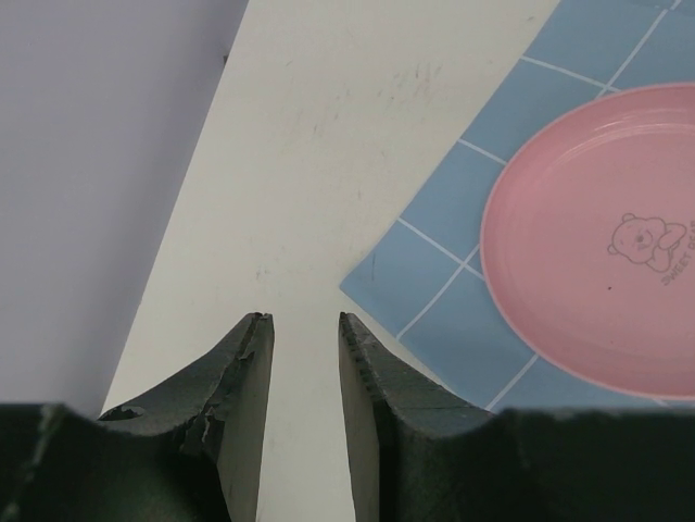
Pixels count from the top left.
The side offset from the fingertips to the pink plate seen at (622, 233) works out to 21.2 centimetres to the right.
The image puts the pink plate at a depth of 31.3 centimetres.
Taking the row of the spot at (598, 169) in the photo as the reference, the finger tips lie below it.
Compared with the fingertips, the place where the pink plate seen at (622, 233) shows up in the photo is higher.
